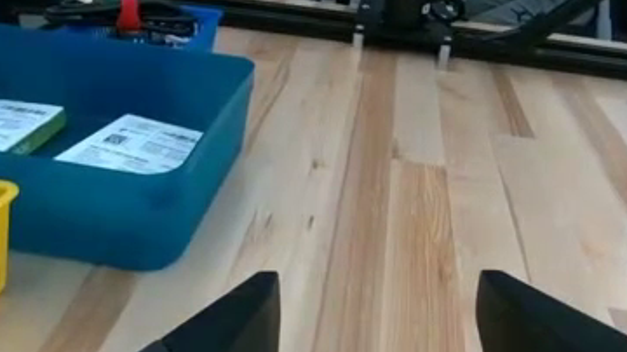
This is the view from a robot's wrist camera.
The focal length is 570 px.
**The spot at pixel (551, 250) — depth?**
0.366 meters

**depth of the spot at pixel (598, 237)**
0.383 meters

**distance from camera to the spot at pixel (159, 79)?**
0.445 meters

